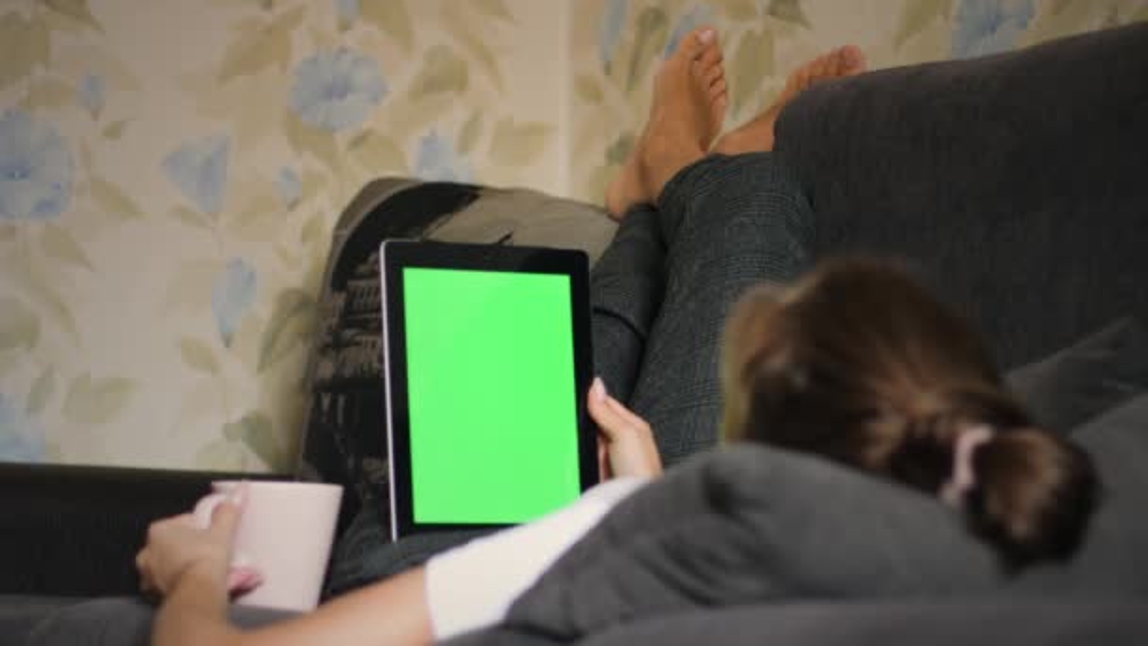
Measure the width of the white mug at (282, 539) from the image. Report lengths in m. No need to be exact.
0.09 meters
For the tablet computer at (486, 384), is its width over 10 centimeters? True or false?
true
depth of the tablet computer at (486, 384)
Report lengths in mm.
1597 millimeters
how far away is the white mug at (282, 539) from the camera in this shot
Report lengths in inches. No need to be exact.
59 inches
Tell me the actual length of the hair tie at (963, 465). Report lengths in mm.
46 millimeters
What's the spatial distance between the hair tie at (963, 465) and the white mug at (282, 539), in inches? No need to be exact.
24 inches
